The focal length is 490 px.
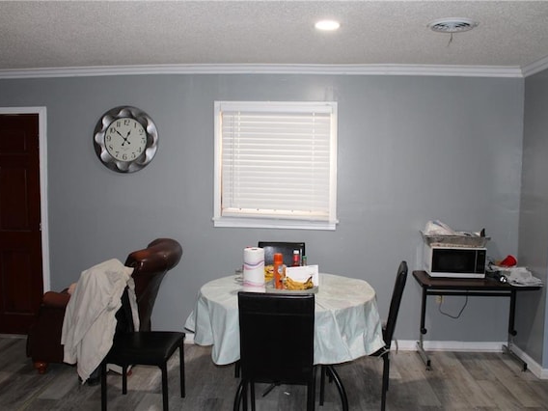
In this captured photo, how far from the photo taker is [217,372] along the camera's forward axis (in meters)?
3.86

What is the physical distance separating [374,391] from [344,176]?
71.1 inches

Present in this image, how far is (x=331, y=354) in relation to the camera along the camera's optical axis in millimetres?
2859

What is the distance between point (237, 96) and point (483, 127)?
7.20 feet

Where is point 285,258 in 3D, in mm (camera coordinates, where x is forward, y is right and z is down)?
(4024, 91, 431)

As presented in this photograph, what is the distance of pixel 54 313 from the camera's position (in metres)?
3.67

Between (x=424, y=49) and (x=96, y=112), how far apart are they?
2895 mm

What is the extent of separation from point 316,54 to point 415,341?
105 inches

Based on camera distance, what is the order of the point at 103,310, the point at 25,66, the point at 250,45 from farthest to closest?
the point at 25,66, the point at 250,45, the point at 103,310

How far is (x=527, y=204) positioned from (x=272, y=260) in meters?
2.24

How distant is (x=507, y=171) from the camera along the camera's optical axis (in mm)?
4352

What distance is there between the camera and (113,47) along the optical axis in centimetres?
368

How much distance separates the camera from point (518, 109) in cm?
432

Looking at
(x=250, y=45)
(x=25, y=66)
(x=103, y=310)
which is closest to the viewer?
(x=103, y=310)

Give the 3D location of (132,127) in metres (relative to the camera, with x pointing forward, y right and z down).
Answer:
(4.45, -1.28, -0.71)

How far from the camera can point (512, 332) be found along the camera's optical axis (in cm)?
416

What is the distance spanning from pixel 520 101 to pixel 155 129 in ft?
10.6

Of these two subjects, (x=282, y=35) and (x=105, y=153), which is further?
(x=105, y=153)

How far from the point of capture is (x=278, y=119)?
14.3 feet

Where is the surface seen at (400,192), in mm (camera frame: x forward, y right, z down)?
(4386, 1132, -116)

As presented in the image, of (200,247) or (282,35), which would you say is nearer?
(282,35)

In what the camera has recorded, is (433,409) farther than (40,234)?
No

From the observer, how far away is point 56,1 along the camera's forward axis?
267 centimetres
